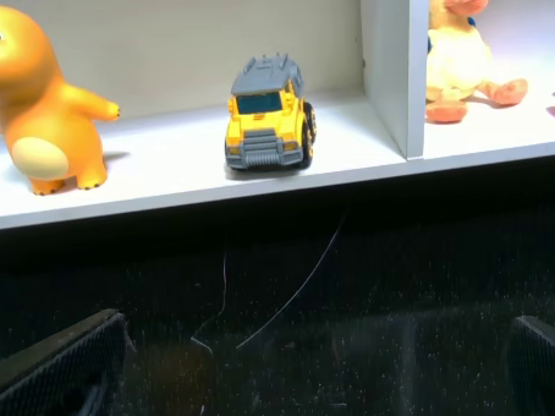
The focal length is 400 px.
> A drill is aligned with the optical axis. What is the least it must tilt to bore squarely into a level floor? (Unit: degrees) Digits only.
57
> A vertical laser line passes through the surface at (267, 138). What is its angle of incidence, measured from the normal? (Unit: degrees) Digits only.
69
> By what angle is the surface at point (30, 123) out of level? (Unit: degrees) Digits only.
73
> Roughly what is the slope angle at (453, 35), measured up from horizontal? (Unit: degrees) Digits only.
56
